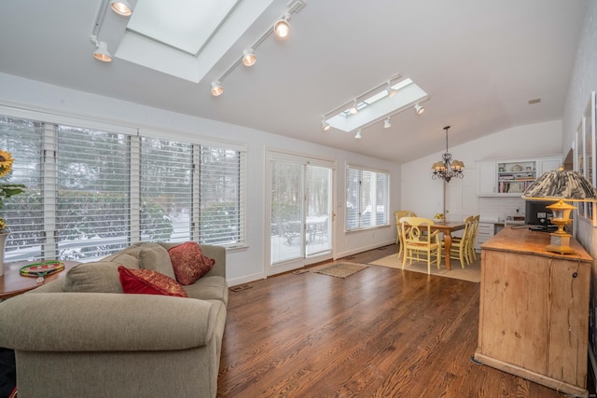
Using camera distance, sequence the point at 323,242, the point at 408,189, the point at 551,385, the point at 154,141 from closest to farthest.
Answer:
the point at 551,385 → the point at 154,141 → the point at 323,242 → the point at 408,189

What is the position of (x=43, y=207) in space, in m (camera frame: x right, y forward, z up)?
(-2.33, 2.47, -0.08)

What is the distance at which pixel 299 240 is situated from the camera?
4.94 meters

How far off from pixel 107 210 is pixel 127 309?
1.97 m

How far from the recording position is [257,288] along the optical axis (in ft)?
12.5

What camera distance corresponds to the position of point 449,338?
2.48 metres

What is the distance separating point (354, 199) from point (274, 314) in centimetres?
380

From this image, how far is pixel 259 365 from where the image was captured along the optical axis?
206 centimetres

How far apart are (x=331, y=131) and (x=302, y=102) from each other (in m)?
1.25

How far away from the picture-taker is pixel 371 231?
680cm

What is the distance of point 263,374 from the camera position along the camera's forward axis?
1961mm

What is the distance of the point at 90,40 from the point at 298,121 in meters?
2.54

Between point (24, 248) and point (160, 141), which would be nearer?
point (24, 248)

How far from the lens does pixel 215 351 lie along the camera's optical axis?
1.41 meters

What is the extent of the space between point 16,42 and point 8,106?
1.99 feet

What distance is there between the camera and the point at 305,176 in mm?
4918

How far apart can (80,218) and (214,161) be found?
5.23ft

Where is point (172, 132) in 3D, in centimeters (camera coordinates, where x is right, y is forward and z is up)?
(-153, 328, 80)

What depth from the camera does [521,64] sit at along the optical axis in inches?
132

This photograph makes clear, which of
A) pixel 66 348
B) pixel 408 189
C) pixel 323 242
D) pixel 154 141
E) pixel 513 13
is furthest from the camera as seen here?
pixel 408 189

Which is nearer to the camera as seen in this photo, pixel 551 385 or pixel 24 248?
pixel 551 385

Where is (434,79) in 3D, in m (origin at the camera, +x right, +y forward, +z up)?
(1.71, 3.41, 1.50)

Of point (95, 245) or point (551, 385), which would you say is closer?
point (551, 385)
